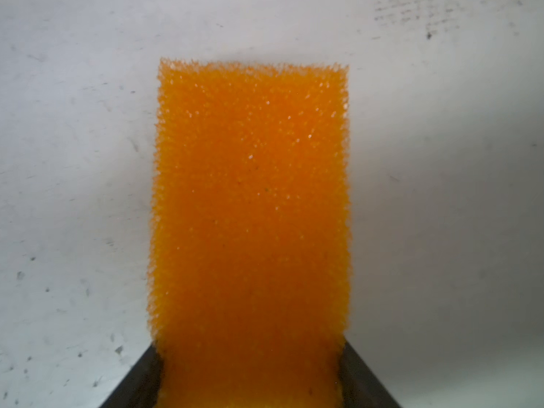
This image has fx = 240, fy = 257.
Operator: Let me know the depth of the spot at pixel <334, 349>.
(A) 9 centimeters (B) 44 centimeters (C) 15 centimeters (D) 26 centimeters
Robot: A
Operator: Give me the depth of the spot at pixel <140, 109>.
(A) 12 centimeters (B) 18 centimeters (C) 8 centimeters (D) 26 centimeters
Robot: A
Operator: Quick check: how far is the spot at pixel <140, 109> from the spot at pixel <334, 349>?
(A) 14 centimeters (B) 7 centimeters (C) 3 centimeters (D) 2 centimeters
Robot: A
Operator: Where along the depth axis is the spot at pixel <462, 54>, counting from the camera?
(A) 14 centimeters (B) 28 centimeters (C) 20 centimeters
Robot: A
Operator: Estimate how far the spot at pixel <111, 80> lies from the spot at pixel <450, 190> in the physical scene.
(A) 10 centimeters (B) 18 centimeters
Robot: B
Operator: Please give distance of the spot at pixel <148, 78> from the spot at pixel <462, 54>.
(A) 8 centimeters (B) 34 centimeters (C) 17 centimeters (D) 70 centimeters
Robot: C
